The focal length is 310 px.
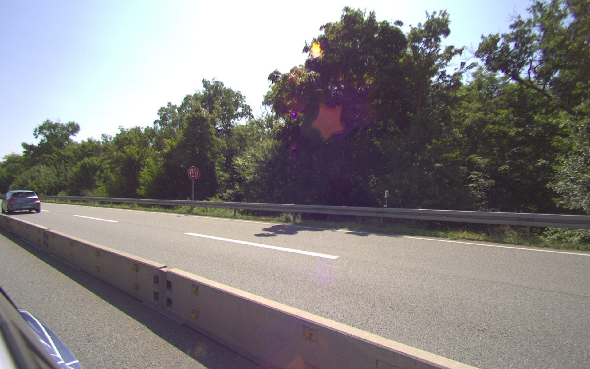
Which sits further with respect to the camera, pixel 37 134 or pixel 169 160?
pixel 37 134

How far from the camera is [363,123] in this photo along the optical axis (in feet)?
52.2

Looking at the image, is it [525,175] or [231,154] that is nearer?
[525,175]

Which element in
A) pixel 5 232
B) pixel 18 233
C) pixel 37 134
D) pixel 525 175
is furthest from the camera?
pixel 37 134

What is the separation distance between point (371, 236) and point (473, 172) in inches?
642

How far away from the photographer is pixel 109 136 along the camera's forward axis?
6682 centimetres

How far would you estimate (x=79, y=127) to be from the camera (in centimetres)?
7550

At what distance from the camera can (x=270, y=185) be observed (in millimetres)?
18939

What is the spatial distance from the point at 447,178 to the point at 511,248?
6.94 meters

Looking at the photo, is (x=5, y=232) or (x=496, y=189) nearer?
(x=5, y=232)

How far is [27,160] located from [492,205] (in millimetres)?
95076

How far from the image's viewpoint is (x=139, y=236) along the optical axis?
32.4ft

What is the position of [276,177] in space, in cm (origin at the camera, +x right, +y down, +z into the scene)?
(-83, -33, 1784)

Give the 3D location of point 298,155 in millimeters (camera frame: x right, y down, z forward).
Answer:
(508, -1643, 18565)

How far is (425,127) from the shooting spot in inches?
567

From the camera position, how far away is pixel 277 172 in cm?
1738

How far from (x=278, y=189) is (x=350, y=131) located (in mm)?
5289

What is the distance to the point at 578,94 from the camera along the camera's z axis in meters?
16.5

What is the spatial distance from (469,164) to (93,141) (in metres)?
69.8

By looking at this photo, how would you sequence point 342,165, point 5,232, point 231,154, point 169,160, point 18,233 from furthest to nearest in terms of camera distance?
point 231,154 > point 169,160 > point 342,165 > point 5,232 > point 18,233

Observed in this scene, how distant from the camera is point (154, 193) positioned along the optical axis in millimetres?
27741

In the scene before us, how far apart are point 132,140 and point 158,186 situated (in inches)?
496

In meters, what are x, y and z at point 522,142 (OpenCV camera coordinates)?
(17.31, -2.98, 22.85)
